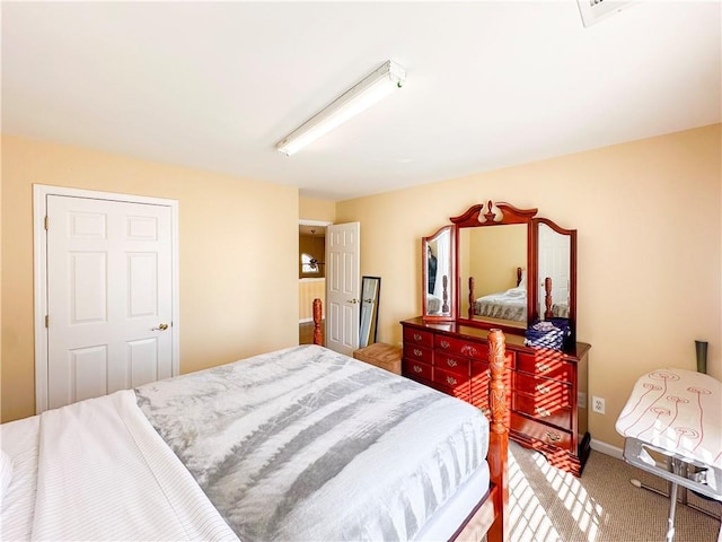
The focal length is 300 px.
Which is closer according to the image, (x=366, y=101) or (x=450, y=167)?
(x=366, y=101)

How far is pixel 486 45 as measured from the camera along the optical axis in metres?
1.28

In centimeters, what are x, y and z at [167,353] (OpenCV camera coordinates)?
(-185, 79, 291)

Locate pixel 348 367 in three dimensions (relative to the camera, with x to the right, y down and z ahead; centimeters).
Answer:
(-9, 66, 209)

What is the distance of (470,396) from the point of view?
2.68 meters

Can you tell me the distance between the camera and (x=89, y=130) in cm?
212

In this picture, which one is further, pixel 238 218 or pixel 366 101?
pixel 238 218

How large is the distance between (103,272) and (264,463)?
2431mm

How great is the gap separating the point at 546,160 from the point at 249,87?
2464 mm

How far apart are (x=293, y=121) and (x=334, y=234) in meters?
2.65

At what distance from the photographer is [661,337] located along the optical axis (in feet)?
7.11

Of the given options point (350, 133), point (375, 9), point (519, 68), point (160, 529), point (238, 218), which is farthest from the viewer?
point (238, 218)

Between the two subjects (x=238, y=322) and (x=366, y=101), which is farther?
(x=238, y=322)

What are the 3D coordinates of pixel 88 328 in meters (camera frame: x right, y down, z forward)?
(-2.28, 0.48, 2.54)

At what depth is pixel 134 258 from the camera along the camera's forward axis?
2.73 m

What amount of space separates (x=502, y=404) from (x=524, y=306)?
4.66 ft

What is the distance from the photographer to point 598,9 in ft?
3.52

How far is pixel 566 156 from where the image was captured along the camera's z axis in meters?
2.56

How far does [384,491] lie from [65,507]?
992 mm

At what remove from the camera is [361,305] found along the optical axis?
4.31 m

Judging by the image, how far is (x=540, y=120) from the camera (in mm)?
1933

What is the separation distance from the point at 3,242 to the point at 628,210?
462 centimetres

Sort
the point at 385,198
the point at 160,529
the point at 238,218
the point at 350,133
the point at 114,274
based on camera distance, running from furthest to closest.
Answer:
the point at 385,198, the point at 238,218, the point at 114,274, the point at 350,133, the point at 160,529
